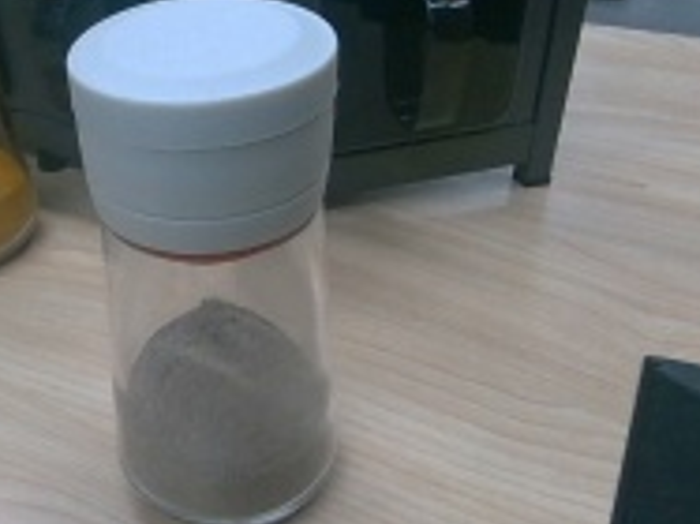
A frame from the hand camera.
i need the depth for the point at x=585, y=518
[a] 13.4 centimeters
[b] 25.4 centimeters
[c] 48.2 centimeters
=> [b] 25.4 centimeters
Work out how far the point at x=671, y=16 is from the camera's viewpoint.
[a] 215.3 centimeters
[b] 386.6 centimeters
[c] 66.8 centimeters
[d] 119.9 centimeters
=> [a] 215.3 centimeters
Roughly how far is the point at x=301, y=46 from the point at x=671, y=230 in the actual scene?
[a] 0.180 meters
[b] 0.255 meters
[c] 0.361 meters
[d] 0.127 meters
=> [b] 0.255 meters
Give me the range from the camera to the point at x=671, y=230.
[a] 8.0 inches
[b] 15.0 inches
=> [b] 15.0 inches
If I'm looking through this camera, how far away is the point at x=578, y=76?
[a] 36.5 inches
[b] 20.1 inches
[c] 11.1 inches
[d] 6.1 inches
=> [b] 20.1 inches
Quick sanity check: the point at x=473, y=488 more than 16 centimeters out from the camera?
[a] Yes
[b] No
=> [a] Yes
